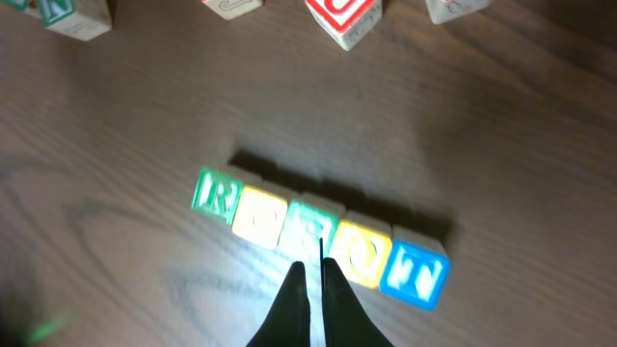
Q1. Placing cropped thumbnails of the blue-edged block at column 416, row 271 and the green cube at column 219, row 187 side by side in their original left-to-right order, which would be at the left end, the blue-edged block at column 416, row 271 or the green cube at column 219, row 187?
A1. the green cube

Q2. Going to the yellow block at column 262, row 206 after the blue-edged block at column 416, row 271, would the gripper head left or right?
A2. left

Q3. Viewing this photo on a small screen that starts at the top and scrolls down, which of the green cube at column 219, row 187 or the blue-edged block at column 416, row 271 comes into view last?
A3. the blue-edged block

